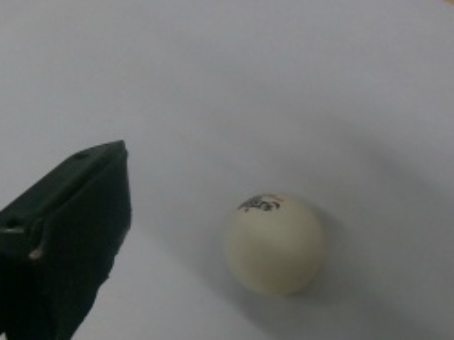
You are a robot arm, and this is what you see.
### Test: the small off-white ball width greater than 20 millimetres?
yes

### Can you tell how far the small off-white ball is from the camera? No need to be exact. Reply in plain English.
The camera depth at the small off-white ball is 145 millimetres.

